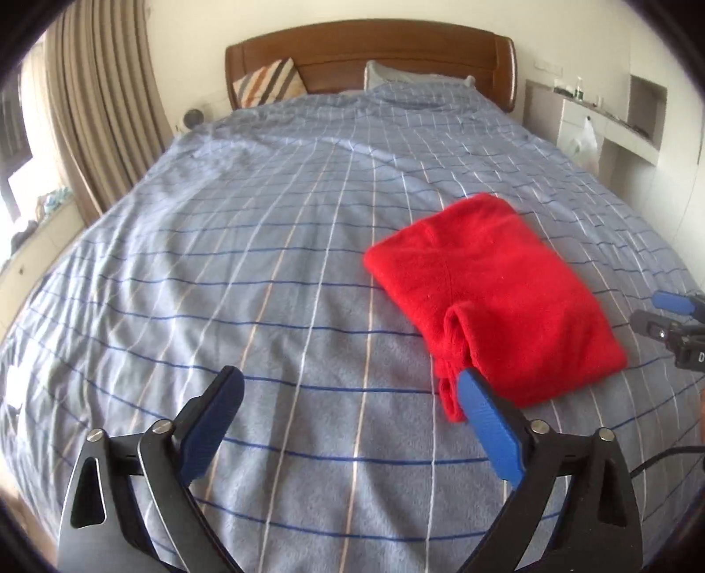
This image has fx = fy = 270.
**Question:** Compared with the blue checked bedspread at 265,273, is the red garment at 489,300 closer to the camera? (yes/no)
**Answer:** Yes.

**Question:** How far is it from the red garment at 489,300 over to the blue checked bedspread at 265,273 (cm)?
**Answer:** Somewhere around 21.5 centimetres.

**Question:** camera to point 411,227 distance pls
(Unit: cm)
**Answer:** Roughly 28.4 centimetres from the viewpoint.

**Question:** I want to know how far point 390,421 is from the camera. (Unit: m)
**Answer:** Looks like 0.166 metres.

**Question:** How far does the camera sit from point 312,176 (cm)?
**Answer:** That's 46.0 centimetres.

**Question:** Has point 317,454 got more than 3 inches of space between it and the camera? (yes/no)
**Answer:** Yes.

